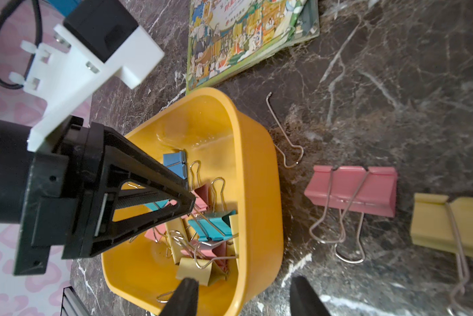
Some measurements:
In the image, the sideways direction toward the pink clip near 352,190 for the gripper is right.
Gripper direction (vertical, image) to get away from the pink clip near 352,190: down.
